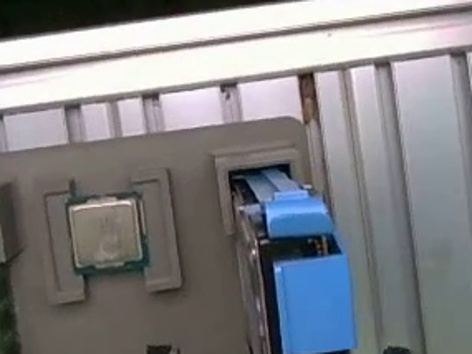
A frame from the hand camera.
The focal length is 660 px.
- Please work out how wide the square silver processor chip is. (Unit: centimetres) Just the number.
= 3.4
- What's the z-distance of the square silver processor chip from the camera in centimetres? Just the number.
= 31.3
